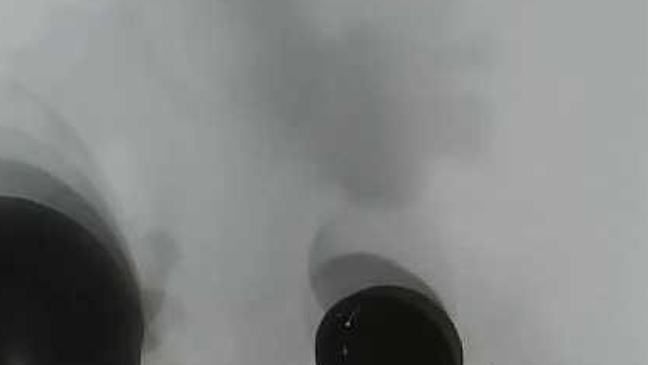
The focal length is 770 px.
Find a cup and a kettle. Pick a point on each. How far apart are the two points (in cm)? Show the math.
Cup: at (390, 358), depth ≈ 31.2 cm
Kettle: at (3, 334), depth ≈ 29.2 cm
Difference across the image ≈ 15.1 cm
Depth difference = 31.2 - 29.2 = 2.0 cm
Straight-line distance = √(difference across the image² + depth difference²) = √(15.1² + 2.0²) = 15.2 cm
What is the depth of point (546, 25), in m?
0.28
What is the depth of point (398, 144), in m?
0.31
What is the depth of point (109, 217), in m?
0.37
